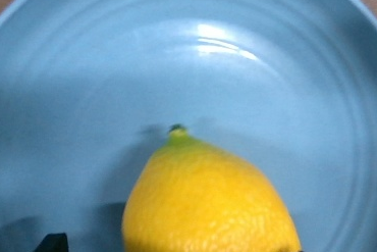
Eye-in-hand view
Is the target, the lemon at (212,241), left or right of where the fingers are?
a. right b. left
a. right
